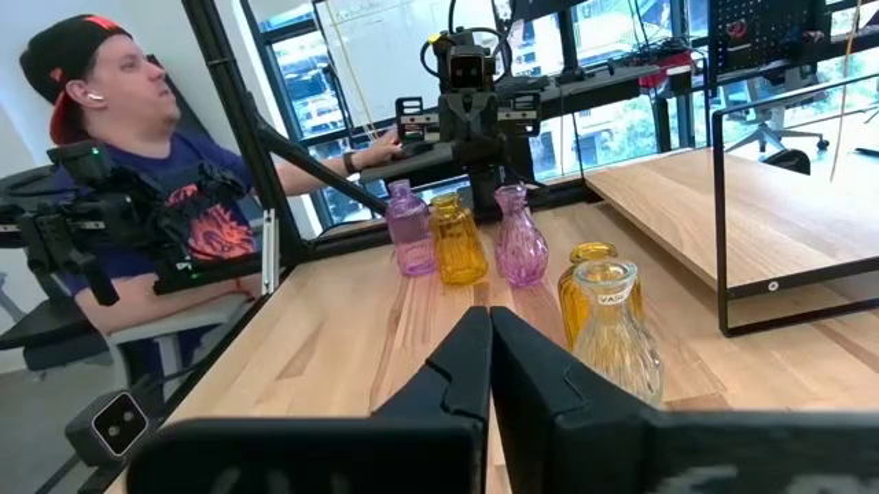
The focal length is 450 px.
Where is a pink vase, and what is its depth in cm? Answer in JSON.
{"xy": [519, 246], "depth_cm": 49.9}
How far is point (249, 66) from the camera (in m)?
3.322
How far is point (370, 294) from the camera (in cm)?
59.4
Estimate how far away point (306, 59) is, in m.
3.476
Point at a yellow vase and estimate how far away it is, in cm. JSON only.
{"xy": [462, 265], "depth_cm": 54.8}
